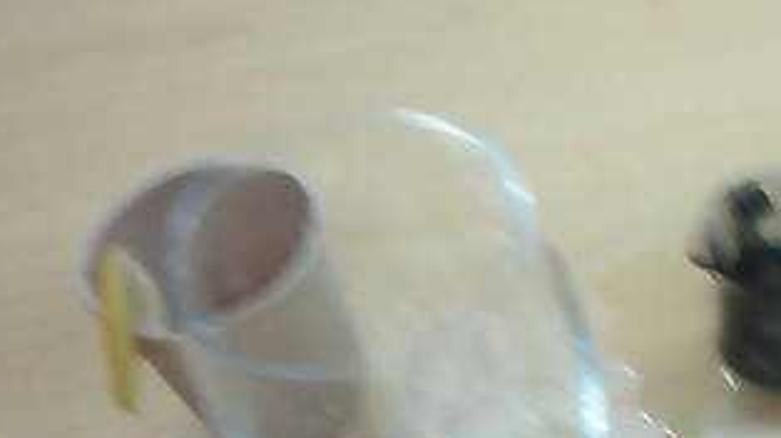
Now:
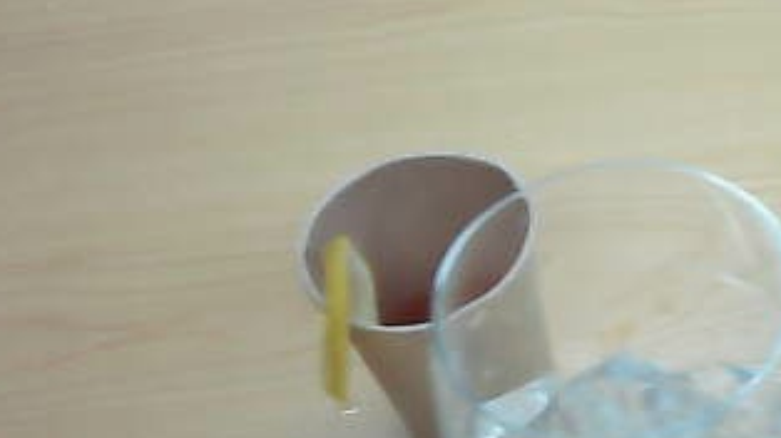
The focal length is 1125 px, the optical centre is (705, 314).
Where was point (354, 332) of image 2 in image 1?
[140, 342]
